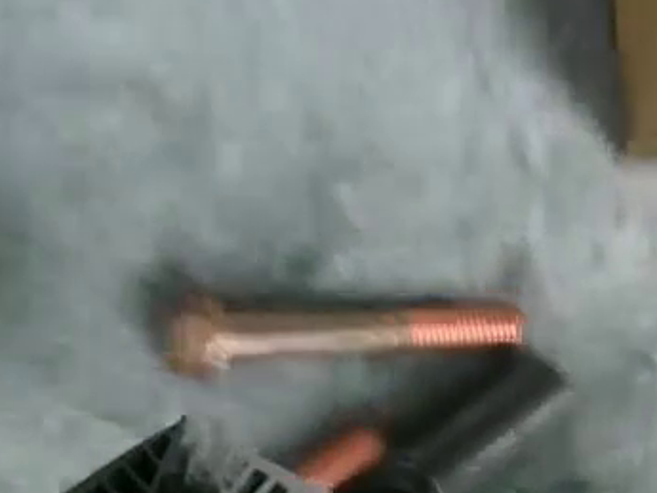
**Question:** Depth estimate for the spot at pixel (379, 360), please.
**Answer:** Around 17.9 centimeters.

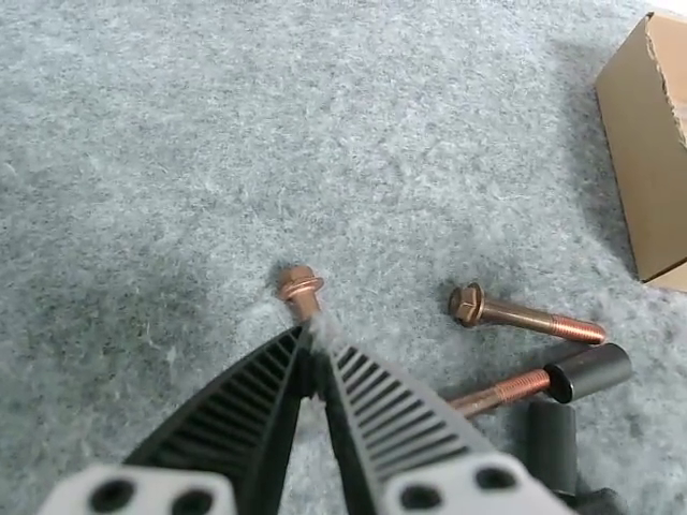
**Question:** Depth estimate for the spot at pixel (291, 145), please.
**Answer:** Around 24.5 centimeters.

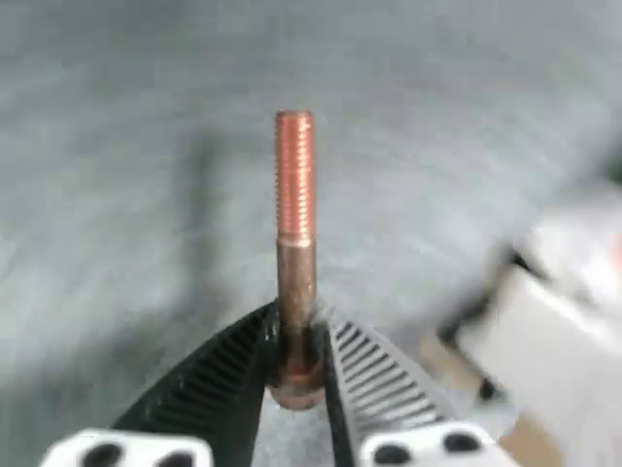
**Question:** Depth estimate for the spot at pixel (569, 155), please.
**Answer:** Around 16.9 centimeters.

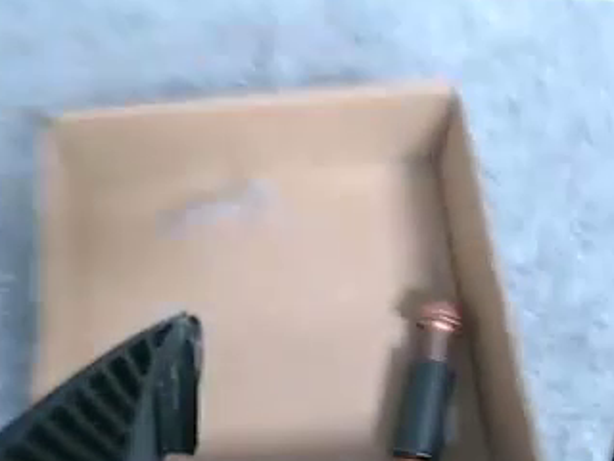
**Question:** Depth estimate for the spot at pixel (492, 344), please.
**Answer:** Around 29.5 centimeters.

